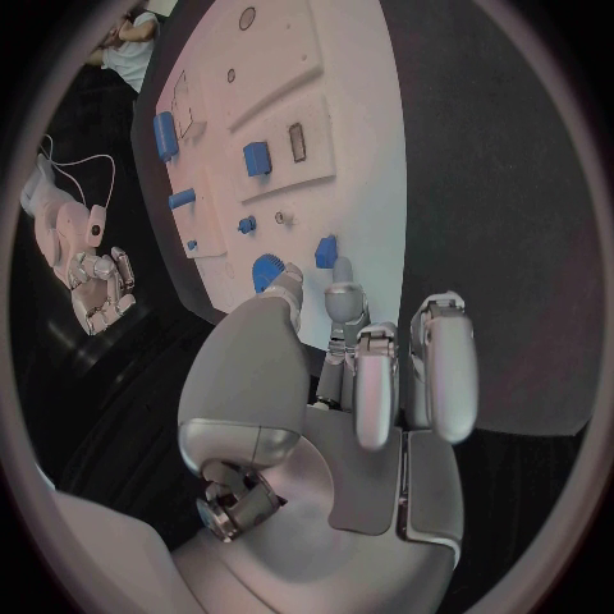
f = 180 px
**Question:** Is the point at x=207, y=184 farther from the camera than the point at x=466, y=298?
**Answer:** yes

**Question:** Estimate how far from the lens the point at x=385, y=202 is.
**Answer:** 0.116 m

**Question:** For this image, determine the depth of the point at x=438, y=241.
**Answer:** 0.110 m

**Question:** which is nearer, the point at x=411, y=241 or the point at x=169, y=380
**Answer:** the point at x=411, y=241

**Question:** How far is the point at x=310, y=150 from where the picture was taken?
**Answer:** 0.116 m

